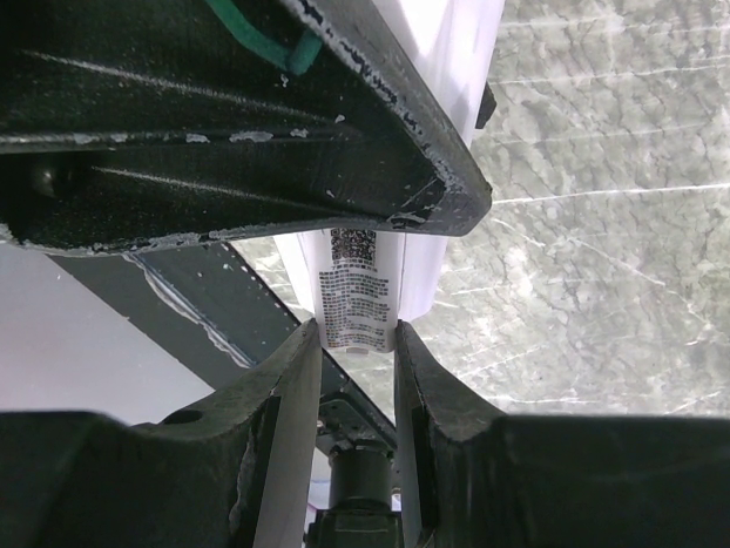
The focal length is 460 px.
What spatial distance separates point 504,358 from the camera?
0.401 m

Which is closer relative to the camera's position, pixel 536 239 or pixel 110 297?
pixel 536 239

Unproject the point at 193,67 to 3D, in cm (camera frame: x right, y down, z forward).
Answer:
(-2.2, -2.6, 5.8)

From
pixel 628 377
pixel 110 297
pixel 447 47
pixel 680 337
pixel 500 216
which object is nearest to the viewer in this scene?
pixel 447 47

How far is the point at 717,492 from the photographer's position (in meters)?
0.030

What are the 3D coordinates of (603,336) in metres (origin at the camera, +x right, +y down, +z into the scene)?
(0.199, 0.052, 0.380)

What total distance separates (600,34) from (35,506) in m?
0.283

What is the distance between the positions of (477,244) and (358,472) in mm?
260

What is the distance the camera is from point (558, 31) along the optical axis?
232 millimetres

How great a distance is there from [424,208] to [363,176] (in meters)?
0.015

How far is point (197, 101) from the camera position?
0.061m

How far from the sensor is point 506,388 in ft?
1.410

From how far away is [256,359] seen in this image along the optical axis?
15.89 inches

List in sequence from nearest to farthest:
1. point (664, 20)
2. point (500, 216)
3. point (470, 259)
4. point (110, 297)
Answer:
point (664, 20), point (500, 216), point (470, 259), point (110, 297)

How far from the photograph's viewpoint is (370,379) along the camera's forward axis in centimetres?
42.4

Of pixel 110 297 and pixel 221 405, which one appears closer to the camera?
pixel 221 405

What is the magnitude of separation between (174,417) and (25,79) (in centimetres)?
5.0

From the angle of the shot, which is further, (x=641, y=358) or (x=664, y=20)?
(x=641, y=358)

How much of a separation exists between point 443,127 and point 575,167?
0.247 meters

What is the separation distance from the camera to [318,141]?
0.070 m

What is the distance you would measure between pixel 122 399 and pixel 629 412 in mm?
496

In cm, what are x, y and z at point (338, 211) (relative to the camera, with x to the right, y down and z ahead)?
(-0.5, -1.1, 8.5)

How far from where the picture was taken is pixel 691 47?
0.235 m
